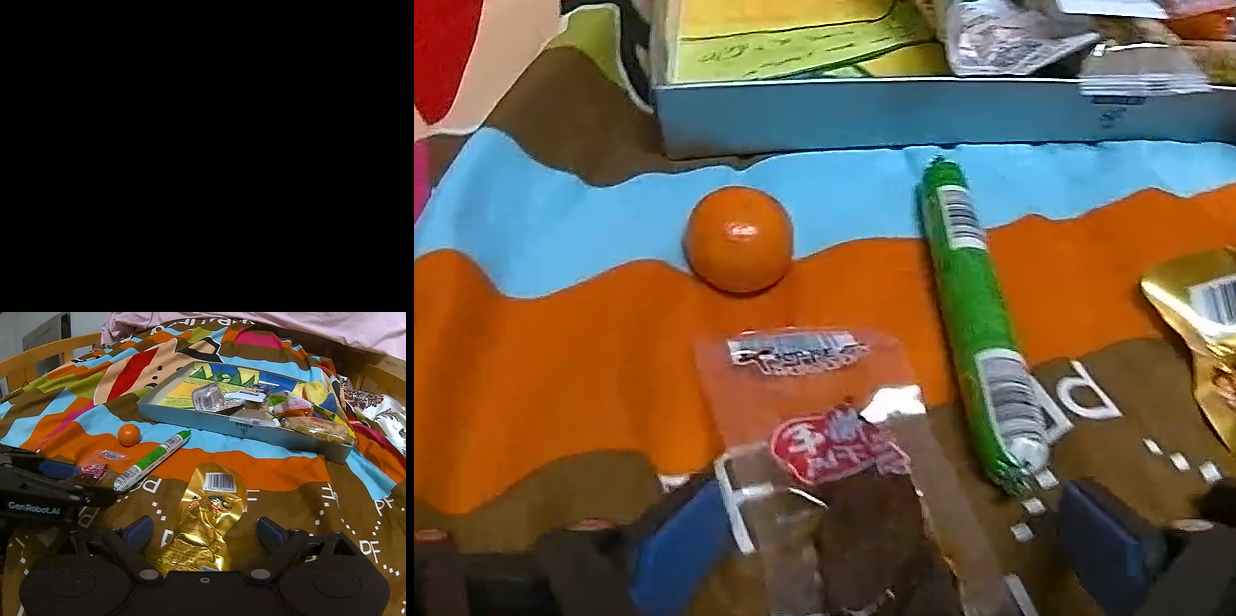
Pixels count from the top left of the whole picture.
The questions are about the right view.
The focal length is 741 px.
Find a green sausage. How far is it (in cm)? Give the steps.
Position in the image: (972, 316)
Endpoints: (946, 344), (1012, 324)
Apparent size = sqrt((1012 - 946)**2 + (344 - 324)**2) = 69 px
Real size ~ 1.9 cm
Depth = focal length * real size / apparent size = 741 * 1.9 / 69 = 20.4 cm
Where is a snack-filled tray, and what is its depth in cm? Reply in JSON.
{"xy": [888, 115], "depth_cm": 27.6}
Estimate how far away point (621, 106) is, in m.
0.276
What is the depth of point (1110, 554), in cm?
11.2
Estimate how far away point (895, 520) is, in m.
0.145
